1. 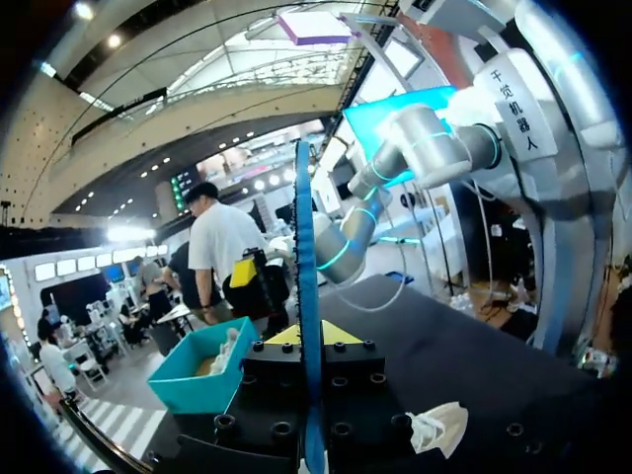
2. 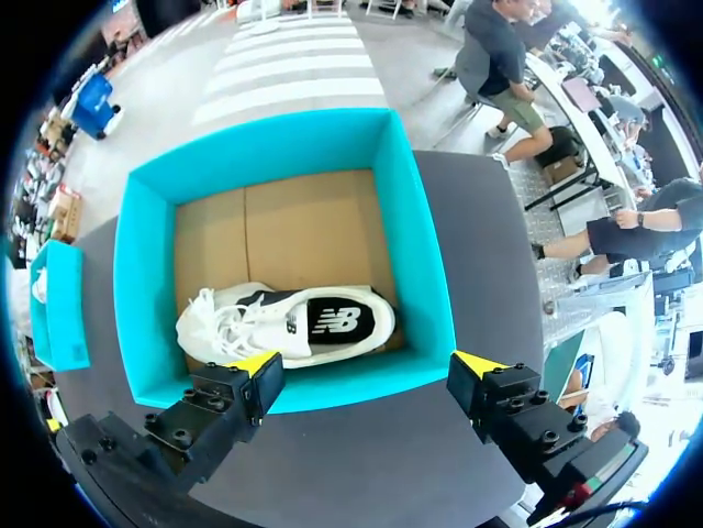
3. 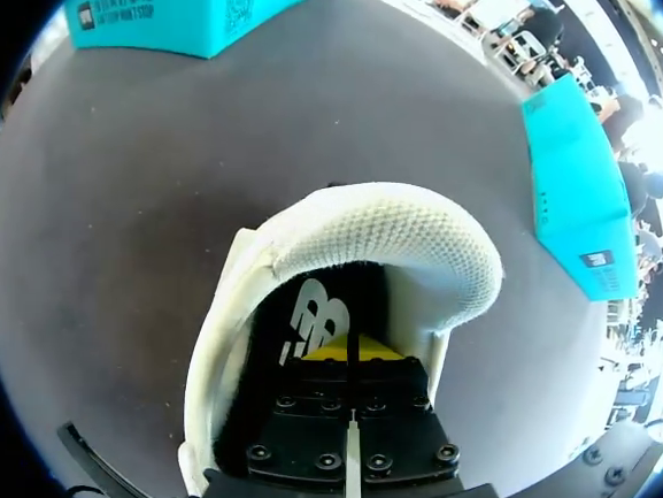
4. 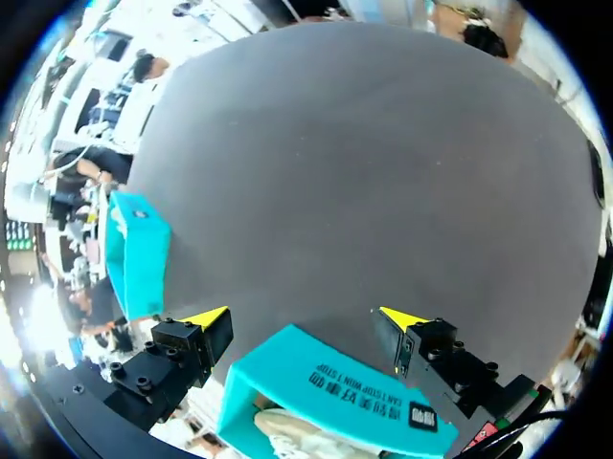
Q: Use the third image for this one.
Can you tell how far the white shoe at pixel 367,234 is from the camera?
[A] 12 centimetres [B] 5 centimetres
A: B
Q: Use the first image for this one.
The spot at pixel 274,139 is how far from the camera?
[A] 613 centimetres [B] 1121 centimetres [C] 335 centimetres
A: A
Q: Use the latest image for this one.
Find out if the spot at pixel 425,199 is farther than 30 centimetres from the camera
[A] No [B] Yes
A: A
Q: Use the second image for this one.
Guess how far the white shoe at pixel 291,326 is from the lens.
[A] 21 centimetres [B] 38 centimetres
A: A
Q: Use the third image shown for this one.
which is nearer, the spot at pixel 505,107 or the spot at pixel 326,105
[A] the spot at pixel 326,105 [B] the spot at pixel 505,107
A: A
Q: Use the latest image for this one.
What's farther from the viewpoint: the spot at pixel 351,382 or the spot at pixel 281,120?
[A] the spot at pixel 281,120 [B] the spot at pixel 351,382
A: A
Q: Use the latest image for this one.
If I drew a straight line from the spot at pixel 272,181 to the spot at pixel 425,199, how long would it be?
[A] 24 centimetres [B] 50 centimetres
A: A
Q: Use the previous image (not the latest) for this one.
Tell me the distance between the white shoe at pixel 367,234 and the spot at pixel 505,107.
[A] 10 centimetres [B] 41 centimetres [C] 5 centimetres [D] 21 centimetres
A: B
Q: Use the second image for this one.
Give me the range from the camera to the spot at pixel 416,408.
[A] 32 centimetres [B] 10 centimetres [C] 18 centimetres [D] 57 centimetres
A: A
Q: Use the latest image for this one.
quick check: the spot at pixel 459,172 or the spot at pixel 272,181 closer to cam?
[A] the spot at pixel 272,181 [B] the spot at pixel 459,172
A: B
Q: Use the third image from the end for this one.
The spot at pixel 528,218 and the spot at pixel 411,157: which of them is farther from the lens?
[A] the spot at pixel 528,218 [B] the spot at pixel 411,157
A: A
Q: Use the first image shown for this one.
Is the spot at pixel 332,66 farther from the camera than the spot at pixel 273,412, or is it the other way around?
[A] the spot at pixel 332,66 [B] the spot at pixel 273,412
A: A
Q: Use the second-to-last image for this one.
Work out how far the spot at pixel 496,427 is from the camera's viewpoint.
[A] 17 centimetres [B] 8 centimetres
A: A
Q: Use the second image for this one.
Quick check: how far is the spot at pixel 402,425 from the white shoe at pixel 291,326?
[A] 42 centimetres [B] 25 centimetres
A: B
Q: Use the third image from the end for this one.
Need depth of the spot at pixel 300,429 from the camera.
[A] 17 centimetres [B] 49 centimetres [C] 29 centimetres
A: C
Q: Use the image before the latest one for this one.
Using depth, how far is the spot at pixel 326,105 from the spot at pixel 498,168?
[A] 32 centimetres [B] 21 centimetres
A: B
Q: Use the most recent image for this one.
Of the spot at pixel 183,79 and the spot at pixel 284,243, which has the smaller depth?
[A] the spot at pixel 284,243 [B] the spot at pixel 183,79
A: A
